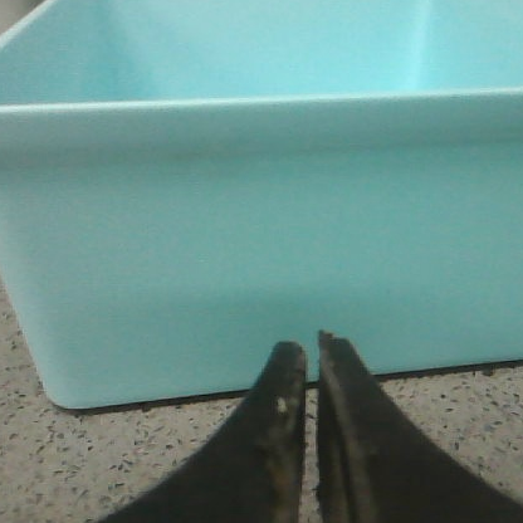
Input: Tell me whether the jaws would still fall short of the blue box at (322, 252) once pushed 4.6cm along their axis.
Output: Yes.
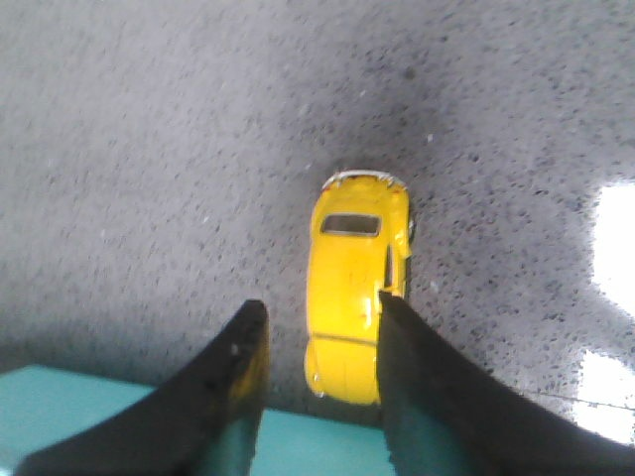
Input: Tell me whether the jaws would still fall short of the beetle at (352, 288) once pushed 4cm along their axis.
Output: Yes.
